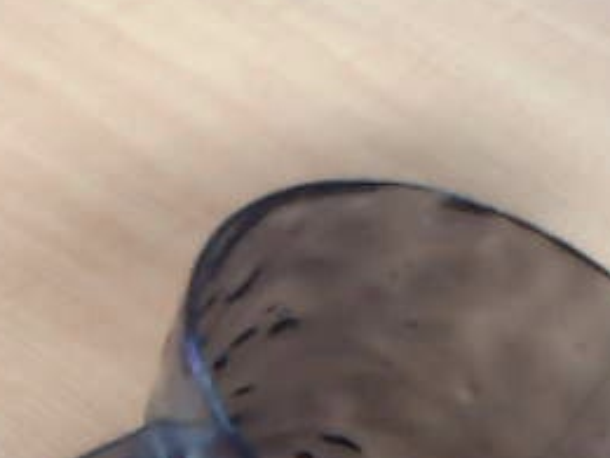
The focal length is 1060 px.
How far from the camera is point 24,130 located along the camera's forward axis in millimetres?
307

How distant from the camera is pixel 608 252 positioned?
361mm

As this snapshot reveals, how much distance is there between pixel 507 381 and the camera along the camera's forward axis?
0.176 metres

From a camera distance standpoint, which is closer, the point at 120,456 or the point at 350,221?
the point at 120,456

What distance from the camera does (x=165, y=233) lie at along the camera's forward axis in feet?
0.959

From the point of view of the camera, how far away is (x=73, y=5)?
37.0 centimetres

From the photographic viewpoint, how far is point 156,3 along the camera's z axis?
15.41 inches

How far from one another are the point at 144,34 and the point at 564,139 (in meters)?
0.161

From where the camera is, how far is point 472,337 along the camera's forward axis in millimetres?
176

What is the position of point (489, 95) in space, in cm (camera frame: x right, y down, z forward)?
(6.9, -5.1, 42.1)

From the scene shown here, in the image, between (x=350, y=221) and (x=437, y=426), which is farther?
(x=437, y=426)

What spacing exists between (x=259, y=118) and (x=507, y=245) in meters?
0.196

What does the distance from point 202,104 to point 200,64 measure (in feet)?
0.083

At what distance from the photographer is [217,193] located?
0.314 metres

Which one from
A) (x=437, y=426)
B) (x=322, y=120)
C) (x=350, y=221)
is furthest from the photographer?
(x=322, y=120)

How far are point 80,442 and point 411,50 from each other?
0.251 metres

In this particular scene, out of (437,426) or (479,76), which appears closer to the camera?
(437,426)

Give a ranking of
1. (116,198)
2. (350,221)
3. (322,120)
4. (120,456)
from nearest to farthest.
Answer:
(120,456), (350,221), (116,198), (322,120)

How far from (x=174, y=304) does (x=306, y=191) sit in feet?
0.399

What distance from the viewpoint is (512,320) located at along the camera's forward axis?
0.562 feet

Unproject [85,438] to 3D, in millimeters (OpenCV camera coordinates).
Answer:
(-48, 46, 229)

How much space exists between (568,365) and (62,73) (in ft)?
0.710

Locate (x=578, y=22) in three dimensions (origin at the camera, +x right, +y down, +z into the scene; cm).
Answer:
(12.2, -9.3, 50.5)
